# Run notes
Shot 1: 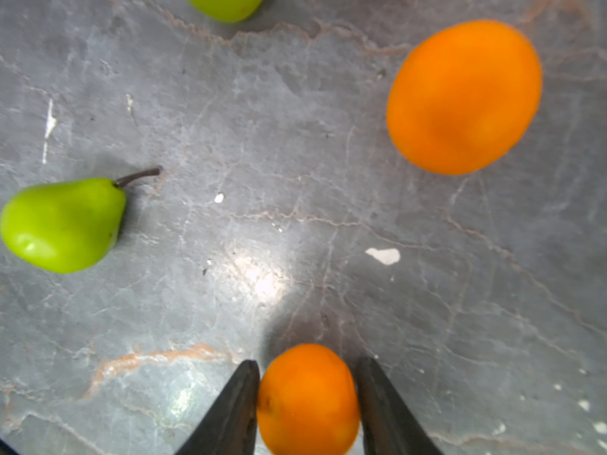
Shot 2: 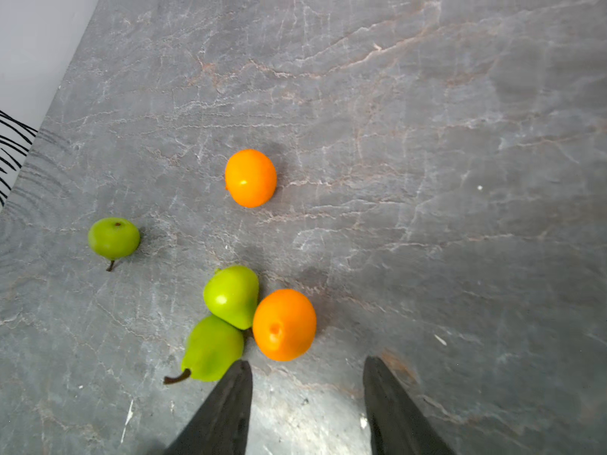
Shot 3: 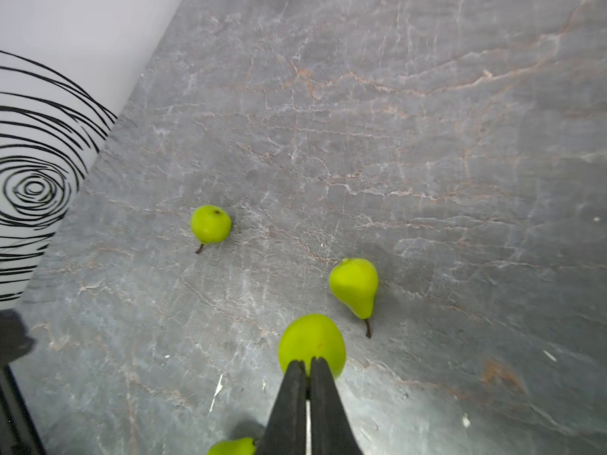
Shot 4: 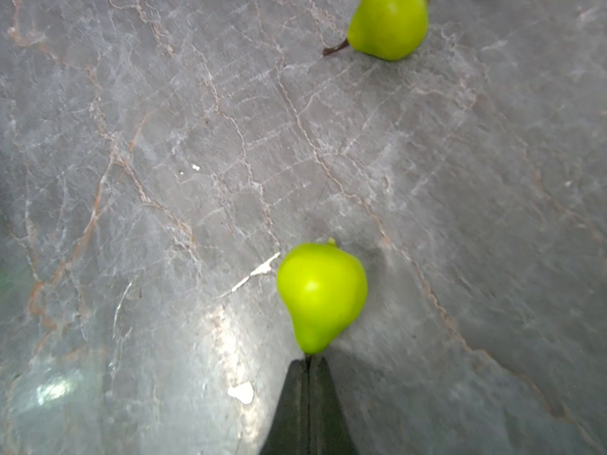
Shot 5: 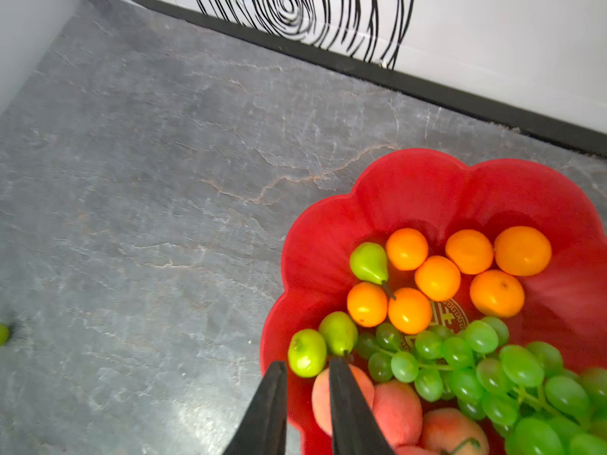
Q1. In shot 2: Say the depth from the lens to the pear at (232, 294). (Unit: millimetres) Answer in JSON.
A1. {"answer_mm": 140}

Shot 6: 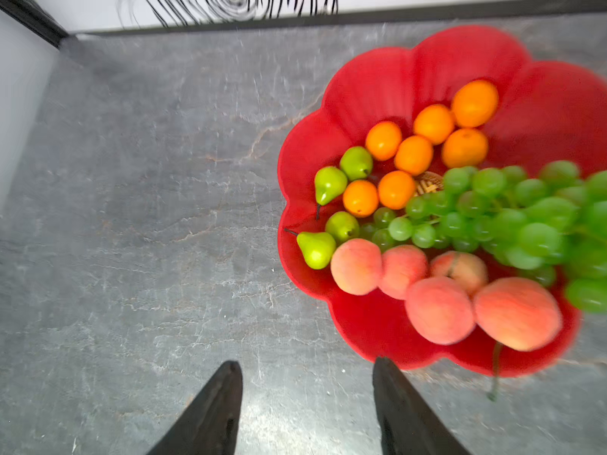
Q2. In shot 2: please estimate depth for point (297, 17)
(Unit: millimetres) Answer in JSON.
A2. {"answer_mm": 199}

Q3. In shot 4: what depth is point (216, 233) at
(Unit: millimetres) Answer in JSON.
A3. {"answer_mm": 119}

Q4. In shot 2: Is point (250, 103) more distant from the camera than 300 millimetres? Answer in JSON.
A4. {"answer": false}

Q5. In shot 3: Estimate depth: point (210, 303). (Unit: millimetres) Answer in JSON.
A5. {"answer_mm": 219}

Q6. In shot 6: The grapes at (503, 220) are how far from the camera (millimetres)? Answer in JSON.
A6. {"answer_mm": 161}

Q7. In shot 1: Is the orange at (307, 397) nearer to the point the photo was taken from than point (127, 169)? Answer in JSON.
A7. {"answer": true}

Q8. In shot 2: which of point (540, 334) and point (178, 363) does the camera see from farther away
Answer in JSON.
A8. {"answer": "point (178, 363)"}

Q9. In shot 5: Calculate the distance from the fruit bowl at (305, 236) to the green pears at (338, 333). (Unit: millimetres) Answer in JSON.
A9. {"answer_mm": 74}

